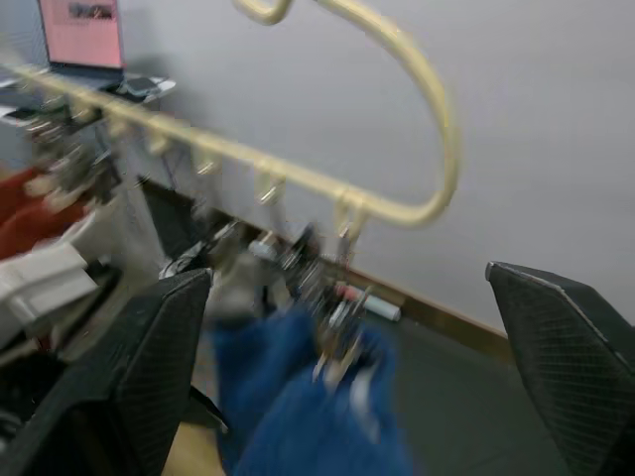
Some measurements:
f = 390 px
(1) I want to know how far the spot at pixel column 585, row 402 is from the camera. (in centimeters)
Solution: 6.8 cm
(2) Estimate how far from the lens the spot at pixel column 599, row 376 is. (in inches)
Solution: 2.6 in
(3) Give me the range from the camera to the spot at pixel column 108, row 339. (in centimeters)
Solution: 6.9 cm
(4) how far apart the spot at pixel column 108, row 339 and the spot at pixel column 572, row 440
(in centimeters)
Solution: 8.7 cm
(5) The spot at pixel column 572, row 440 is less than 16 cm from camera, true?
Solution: yes
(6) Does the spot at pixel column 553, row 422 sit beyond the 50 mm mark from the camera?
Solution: yes
